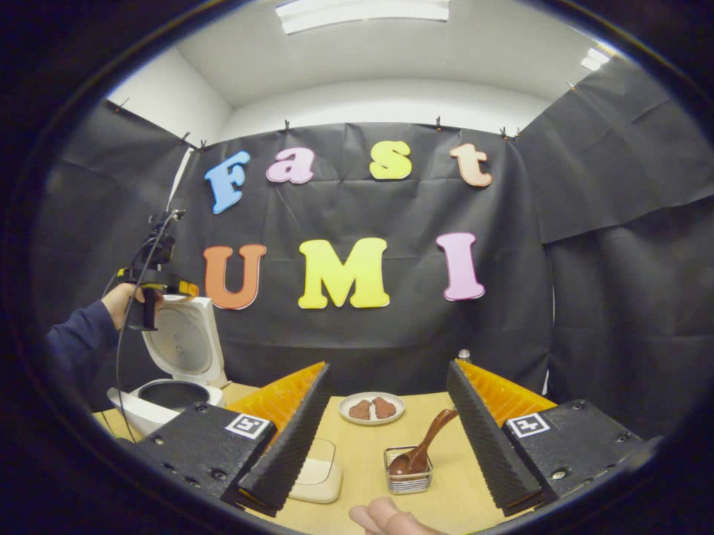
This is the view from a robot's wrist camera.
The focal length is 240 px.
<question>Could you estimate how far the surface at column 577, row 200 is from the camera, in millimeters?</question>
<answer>around 594 mm</answer>
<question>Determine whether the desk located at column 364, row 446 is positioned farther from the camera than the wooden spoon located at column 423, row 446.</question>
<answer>yes</answer>
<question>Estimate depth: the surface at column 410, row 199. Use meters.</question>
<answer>around 0.95 m</answer>
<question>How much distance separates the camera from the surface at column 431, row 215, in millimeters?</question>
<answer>around 918 mm</answer>
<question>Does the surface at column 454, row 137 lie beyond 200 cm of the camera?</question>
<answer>no</answer>
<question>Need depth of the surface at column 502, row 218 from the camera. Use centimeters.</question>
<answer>around 87 cm</answer>
